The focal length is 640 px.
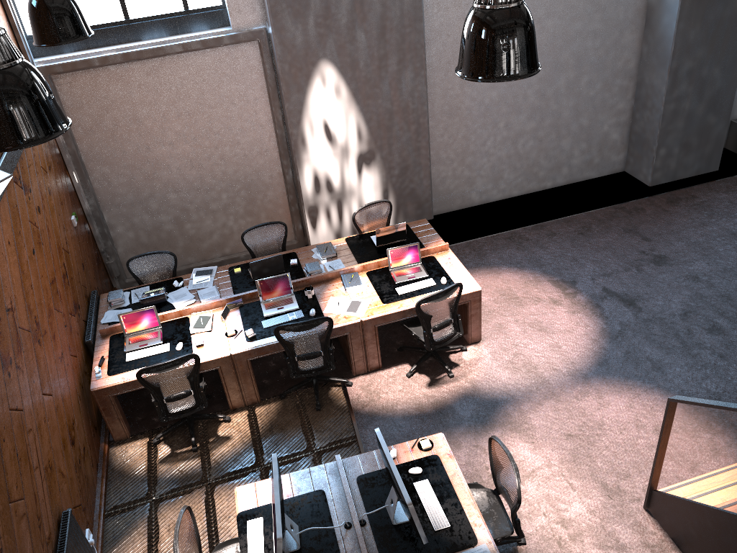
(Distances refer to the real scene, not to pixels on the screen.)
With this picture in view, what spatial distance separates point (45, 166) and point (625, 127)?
8.27 metres

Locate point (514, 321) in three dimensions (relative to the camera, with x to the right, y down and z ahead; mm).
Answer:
(1725, 532, 7553)

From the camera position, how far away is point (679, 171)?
10.0m

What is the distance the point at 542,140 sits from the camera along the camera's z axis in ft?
32.0

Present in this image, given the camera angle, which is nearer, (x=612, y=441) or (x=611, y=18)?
(x=612, y=441)

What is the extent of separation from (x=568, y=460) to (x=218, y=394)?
3.69 m

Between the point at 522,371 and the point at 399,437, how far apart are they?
5.19ft

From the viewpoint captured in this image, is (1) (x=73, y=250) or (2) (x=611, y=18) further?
(2) (x=611, y=18)

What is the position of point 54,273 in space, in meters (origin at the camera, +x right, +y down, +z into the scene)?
(-3.11, -0.02, 6.33)

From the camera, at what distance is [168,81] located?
7794mm

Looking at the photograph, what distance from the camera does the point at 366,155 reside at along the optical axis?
28.5ft

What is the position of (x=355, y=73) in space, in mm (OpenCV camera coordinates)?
(-168, -2568, 8060)

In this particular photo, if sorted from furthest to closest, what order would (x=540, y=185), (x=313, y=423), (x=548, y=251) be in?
(x=540, y=185)
(x=548, y=251)
(x=313, y=423)

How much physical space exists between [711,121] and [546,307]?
4.53m

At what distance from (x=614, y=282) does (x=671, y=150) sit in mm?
3080

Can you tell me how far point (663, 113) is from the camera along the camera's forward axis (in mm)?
9344

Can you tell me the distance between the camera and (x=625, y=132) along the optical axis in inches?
399

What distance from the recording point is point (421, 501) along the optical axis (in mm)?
4760

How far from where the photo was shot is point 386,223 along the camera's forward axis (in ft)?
27.3

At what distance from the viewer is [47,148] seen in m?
7.22

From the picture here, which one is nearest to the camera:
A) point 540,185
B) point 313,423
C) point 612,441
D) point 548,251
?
point 612,441

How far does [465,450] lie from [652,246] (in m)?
4.36

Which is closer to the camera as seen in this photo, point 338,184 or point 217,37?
point 217,37
